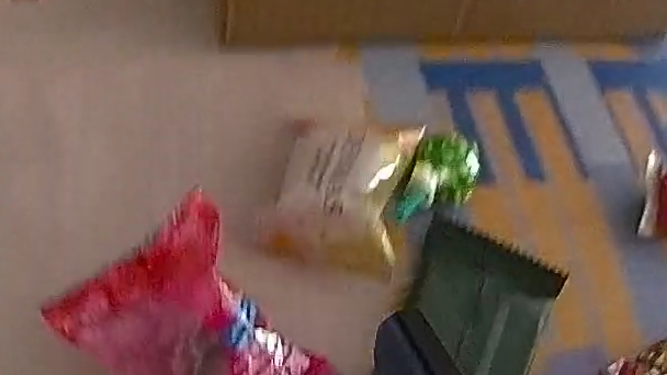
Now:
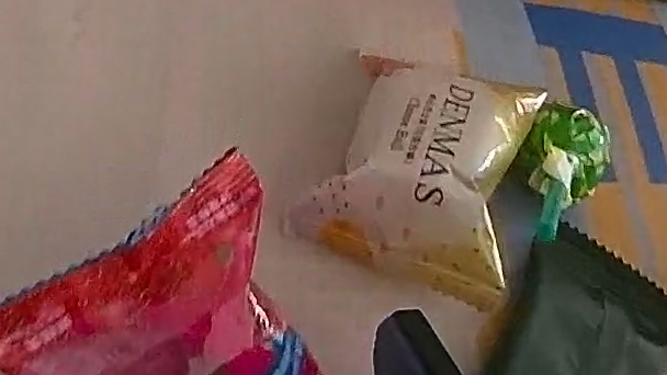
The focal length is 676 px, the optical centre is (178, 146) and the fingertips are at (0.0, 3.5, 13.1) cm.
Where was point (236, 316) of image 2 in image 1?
[208, 293]
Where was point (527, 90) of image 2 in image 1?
[411, 127]
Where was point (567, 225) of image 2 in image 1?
[449, 220]
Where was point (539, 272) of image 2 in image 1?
[430, 255]
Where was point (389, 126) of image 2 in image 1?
[305, 168]
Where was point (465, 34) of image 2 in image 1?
[371, 92]
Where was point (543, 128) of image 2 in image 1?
[421, 154]
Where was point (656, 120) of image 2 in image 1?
[532, 134]
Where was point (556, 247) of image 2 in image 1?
[443, 237]
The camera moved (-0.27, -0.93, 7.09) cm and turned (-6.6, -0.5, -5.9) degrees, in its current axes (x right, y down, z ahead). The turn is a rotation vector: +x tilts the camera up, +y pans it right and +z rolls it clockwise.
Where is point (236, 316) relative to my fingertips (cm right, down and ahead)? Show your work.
In image 1: (208, 293)
Lens distortion: small
Without the rotation = (208, 293) rotated by (6.6, 0.5, 5.9) degrees = (202, 216)
Parallax in y = 216 - 316 = -100 px
Pixels from centre = 216 - 146 = 70 px
Depth = (focal length · move down - pixels from centre · move ahead) / parallax = (676 · (-0.93) - 70 · 7.09) / (-100) = (-628.68 - 496.3) / (-100) = -1124.98 / (-100) = 11.2 cm
Right of the camera = (x - centre x) · depth / focal length = (236 - 178) · 11.2 / 676 = 1.0 cm
Down from the camera = (y - centre y) · depth / focal length = (316 - 146) · 11.2 / 676 = 2.8 cm
Offset = (right, down, depth) - fingertips = (1.0, 2.8, 11.2) - (0.0, 3.5, 13.1) = (1.0, -0.7, -1.9) cm
Between the fingers? maybe
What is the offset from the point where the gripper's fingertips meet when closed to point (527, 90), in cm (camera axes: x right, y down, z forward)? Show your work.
In image 1: (411, 127)
Lens distortion: too large to triangulate
Depth ≈ 14.9 cm
Right of the camera ≈ 8.5 cm
Down from the camera ≈ -1.4 cm
Offset = (right, down, depth) - fingertips = (8.5, -1.4, 14.9) - (0.0, 3.5, 13.1) = (8.5, -4.9, 1.8) cm
Between the fingers? no
